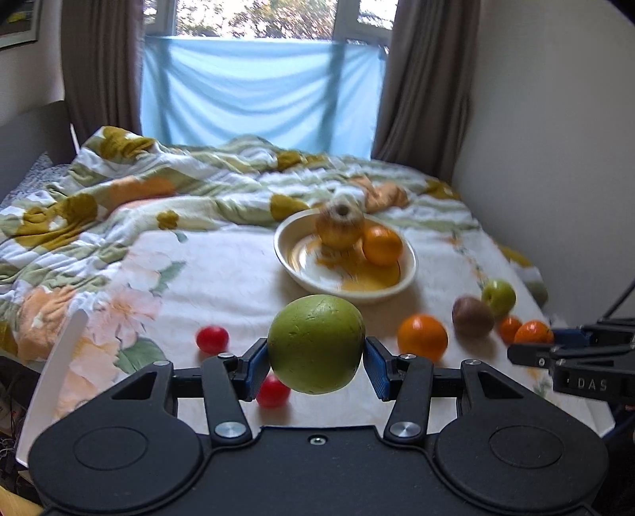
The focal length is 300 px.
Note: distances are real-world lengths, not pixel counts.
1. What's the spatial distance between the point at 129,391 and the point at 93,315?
29.6 cm.
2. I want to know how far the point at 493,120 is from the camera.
99.6 cm.
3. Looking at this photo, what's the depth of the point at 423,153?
142.1 cm.
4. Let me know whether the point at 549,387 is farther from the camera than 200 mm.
Yes.
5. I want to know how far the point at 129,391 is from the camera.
7.6 cm.
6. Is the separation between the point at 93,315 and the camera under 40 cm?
Yes.
